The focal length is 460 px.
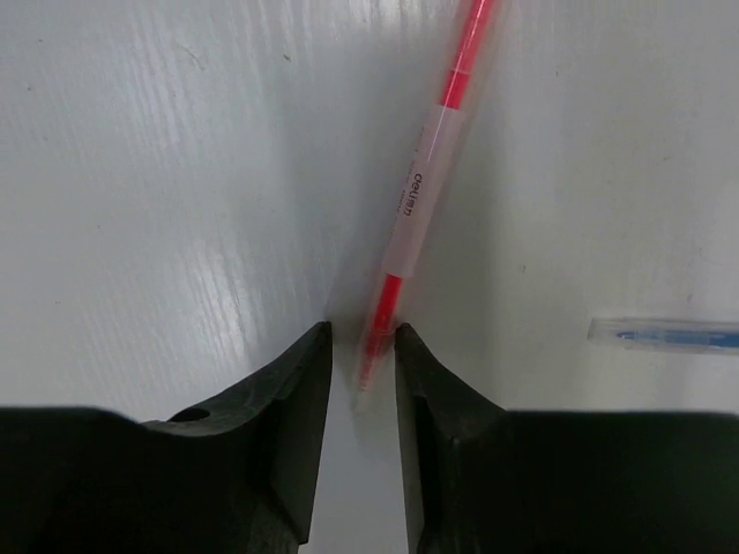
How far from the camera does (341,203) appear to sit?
0.131m

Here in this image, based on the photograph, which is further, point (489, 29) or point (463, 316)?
point (463, 316)

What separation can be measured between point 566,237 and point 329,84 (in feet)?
0.262

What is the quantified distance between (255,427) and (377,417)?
0.102 m

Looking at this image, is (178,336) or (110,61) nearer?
(110,61)

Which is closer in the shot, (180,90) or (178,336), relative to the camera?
(180,90)

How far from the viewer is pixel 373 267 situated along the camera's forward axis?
0.139m

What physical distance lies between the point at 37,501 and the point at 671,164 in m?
0.148

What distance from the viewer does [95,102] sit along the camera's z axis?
12.1 cm

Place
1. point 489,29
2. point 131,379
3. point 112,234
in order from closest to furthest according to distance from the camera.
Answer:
1. point 489,29
2. point 112,234
3. point 131,379

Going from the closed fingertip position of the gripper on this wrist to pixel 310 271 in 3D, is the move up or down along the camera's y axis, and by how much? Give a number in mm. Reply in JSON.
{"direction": "up", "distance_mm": 20}

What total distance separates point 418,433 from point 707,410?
15.4cm

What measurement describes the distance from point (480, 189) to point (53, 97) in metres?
0.119

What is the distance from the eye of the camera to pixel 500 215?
13.1 cm

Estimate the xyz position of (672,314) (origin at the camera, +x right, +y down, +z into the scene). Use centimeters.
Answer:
(9.4, 1.3, 14.3)

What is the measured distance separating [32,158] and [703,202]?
19.2cm

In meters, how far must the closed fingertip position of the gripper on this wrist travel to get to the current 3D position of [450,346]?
0.030

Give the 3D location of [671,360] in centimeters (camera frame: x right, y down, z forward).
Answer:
(9.8, 2.9, 15.0)

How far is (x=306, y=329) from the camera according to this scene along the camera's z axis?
148 mm

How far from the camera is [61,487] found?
0.100 ft

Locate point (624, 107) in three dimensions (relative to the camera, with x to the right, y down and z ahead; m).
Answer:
(0.065, -0.044, 0.119)

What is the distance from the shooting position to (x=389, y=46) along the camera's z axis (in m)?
0.114

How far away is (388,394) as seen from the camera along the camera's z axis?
0.158 meters

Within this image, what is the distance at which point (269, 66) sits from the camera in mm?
117

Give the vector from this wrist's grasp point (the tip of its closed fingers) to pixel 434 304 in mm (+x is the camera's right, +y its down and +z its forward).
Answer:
(23, -9, -6)

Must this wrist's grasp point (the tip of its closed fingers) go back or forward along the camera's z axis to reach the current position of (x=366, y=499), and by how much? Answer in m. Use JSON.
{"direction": "forward", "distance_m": 0.031}

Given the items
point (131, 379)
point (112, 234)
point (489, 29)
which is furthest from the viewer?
point (131, 379)
